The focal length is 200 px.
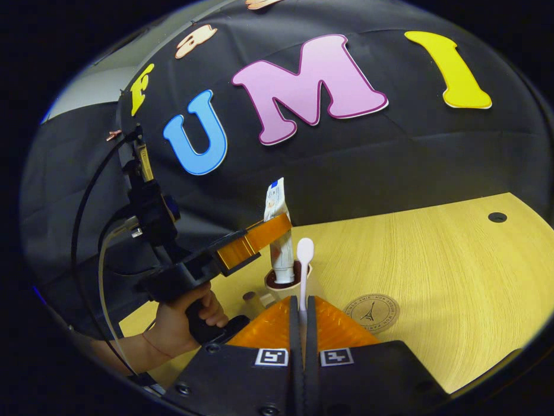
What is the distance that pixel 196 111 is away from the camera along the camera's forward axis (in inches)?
21.09

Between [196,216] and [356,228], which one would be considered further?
[196,216]

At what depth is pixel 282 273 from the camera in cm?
23.2

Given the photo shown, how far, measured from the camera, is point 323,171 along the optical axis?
1.625 feet

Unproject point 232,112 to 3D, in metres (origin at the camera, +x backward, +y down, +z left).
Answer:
(-0.493, -0.324, 0.139)

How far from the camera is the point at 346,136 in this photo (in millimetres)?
416

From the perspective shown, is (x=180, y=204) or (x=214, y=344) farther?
(x=180, y=204)

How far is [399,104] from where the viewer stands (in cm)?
30.9

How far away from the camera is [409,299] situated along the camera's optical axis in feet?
0.635

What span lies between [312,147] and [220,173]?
34.1cm

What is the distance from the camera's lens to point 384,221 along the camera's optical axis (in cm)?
44.6

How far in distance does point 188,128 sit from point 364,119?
576mm

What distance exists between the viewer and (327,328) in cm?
8.3

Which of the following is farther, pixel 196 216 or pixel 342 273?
pixel 196 216

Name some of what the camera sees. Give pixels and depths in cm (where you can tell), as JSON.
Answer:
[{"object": "cup", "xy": [286, 294]}, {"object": "round brown coaster", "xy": [371, 311], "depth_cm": 21.0}, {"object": "wooden desktop", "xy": [448, 275], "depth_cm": 18.5}, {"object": "white toothbrush", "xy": [304, 265]}]

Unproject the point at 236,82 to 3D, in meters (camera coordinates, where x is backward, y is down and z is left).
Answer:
(-0.432, -0.415, 0.129)

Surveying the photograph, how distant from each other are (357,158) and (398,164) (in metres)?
0.108

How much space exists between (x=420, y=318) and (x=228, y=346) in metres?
0.240
